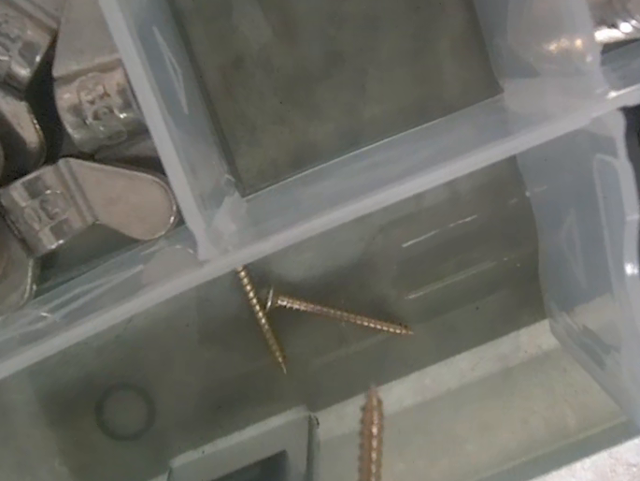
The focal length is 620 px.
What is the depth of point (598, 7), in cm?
11.9
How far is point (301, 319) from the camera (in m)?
0.167
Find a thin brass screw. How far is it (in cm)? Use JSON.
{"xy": [274, 300], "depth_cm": 16.4}
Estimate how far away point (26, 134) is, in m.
0.144
